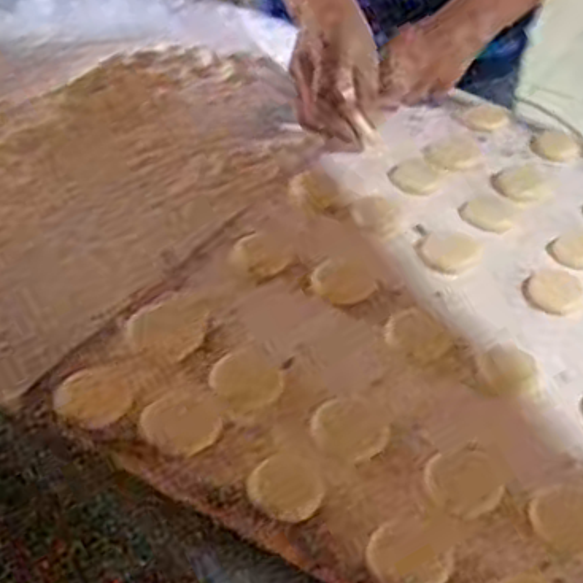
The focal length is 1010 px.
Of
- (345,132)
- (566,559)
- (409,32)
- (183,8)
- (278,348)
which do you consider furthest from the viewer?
(183,8)

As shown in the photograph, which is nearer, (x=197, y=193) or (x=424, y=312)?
(x=424, y=312)

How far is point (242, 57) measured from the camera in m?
1.131

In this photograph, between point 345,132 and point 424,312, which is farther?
point 345,132

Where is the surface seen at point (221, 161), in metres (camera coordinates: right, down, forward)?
(-0.068, -0.127, 0.987)

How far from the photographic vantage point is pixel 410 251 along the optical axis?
881 mm

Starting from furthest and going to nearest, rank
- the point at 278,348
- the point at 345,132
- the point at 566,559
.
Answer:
the point at 345,132
the point at 278,348
the point at 566,559

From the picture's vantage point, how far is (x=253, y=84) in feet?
3.643

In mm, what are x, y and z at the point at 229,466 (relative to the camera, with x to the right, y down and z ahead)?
(-41, 118, 687)

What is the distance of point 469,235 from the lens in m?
0.908

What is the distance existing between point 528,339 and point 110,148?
441 millimetres

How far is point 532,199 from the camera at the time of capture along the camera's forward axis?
0.958 meters

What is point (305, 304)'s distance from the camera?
2.675ft

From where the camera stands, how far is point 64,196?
3.142 feet

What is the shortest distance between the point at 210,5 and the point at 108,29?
0.411 ft

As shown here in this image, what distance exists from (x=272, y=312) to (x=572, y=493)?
26.8 cm

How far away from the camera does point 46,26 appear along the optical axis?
1.204 m

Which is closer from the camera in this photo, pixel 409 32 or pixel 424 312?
pixel 424 312

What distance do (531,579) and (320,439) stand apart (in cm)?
17.3

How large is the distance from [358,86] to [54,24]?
431 mm

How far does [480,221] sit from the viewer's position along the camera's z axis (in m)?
0.926

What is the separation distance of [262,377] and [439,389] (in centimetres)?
13.3

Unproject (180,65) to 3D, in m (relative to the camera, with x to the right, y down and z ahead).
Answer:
(-0.123, -0.250, 1.119)
